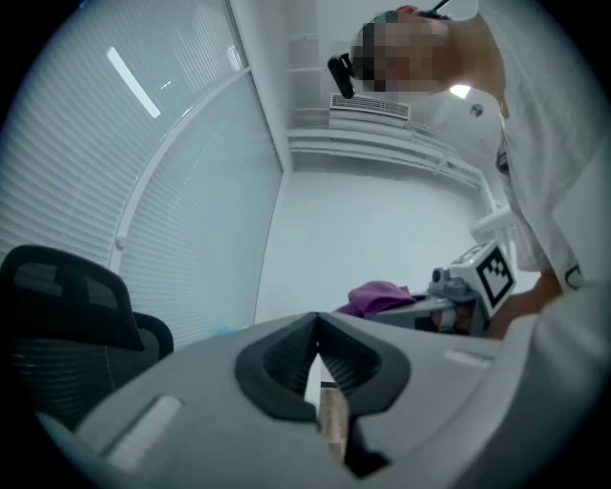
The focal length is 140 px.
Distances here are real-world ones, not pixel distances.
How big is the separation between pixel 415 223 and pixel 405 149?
1000 millimetres

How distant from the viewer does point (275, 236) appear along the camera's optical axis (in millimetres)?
1545

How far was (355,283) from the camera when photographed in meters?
1.374

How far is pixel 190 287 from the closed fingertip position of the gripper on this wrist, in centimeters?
71.9

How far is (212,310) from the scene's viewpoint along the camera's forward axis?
689mm

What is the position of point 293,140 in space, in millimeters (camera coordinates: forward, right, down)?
(1614, -186, -1322)

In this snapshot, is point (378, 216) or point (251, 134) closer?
point (251, 134)

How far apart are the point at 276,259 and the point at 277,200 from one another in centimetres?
65.1

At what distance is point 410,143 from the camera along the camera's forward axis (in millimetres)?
1324

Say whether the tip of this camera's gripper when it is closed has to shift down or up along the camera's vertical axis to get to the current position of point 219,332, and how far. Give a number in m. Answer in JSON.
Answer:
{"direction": "down", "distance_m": 0.486}

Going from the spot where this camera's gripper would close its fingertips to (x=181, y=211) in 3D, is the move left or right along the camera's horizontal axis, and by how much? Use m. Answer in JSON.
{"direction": "left", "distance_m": 0.529}

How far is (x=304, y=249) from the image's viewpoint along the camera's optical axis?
59.79 inches

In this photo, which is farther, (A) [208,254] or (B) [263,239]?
(B) [263,239]

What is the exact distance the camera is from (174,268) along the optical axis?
46.0cm

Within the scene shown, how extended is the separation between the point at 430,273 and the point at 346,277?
1.018m

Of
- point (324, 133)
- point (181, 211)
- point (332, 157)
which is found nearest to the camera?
point (181, 211)

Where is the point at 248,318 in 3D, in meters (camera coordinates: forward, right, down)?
(1.101, -0.507, 0.640)

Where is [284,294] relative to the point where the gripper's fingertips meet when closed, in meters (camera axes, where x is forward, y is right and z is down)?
(1.250, -0.235, 0.447)

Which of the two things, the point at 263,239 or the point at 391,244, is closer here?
the point at 263,239

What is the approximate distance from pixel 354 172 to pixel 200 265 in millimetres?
2102

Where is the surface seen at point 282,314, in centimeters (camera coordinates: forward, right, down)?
(129.1, -24.9, 68.3)

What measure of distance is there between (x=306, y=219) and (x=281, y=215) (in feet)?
1.035

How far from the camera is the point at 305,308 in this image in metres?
1.304

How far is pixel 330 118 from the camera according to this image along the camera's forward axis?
4.455ft

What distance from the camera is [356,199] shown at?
1725 millimetres

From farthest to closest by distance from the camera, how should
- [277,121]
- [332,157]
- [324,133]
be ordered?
[332,157]
[324,133]
[277,121]

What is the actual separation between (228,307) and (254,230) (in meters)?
0.614
